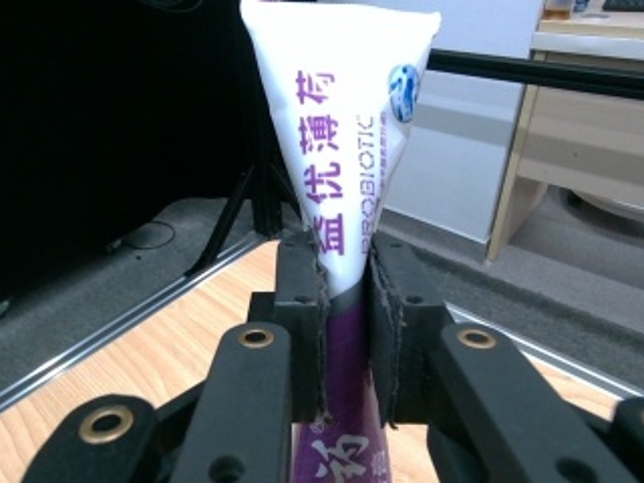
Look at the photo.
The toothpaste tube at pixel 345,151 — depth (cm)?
Roughly 8.8cm from the viewpoint.
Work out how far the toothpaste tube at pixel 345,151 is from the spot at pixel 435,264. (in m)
My estimate is 1.435m.
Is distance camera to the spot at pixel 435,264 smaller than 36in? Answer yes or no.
no
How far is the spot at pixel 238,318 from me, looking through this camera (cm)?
That's 46.6cm.
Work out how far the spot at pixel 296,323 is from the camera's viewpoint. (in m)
Roughly 0.076m from the viewpoint.
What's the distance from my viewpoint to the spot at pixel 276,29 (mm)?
85mm or so.
